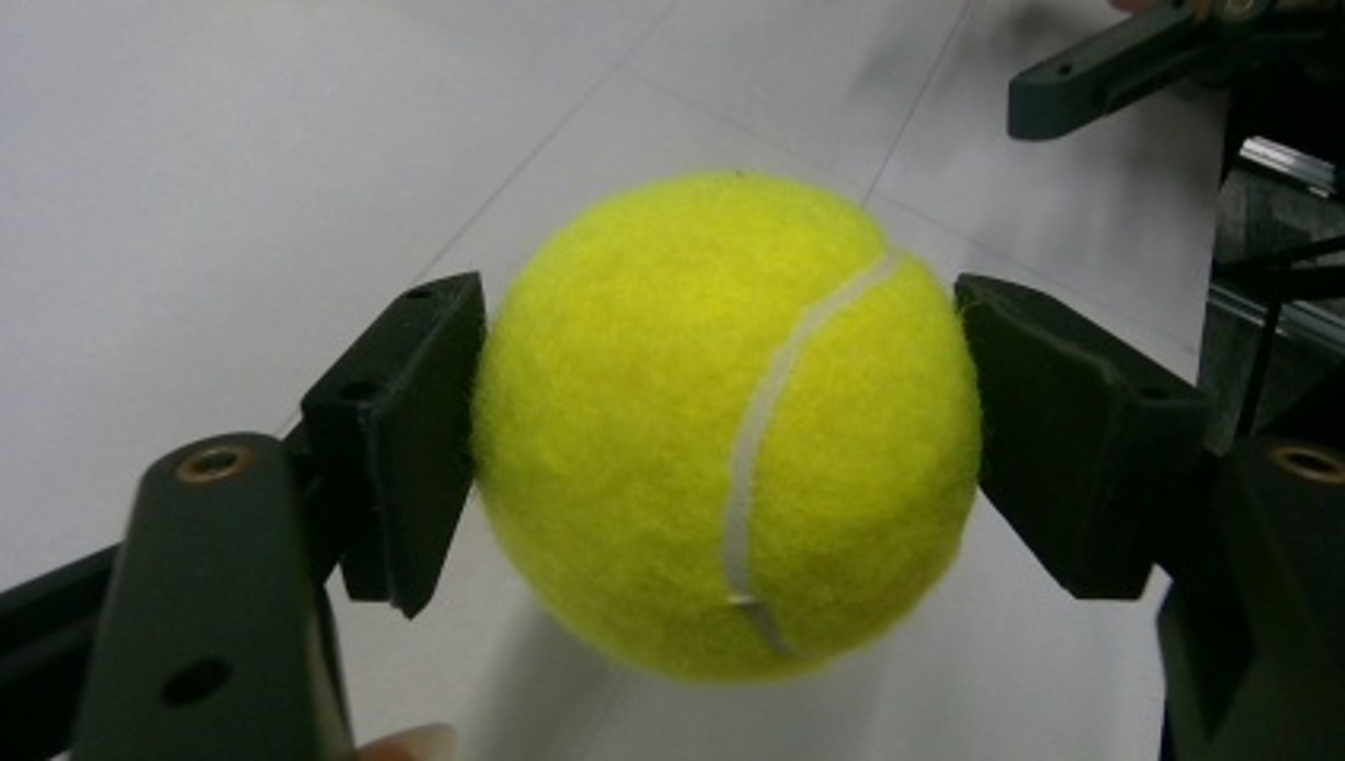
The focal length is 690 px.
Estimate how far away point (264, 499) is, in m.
0.07
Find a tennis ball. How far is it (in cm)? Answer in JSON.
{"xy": [724, 413], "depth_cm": 6.0}
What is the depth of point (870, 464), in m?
0.06
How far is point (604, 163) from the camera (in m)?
0.20
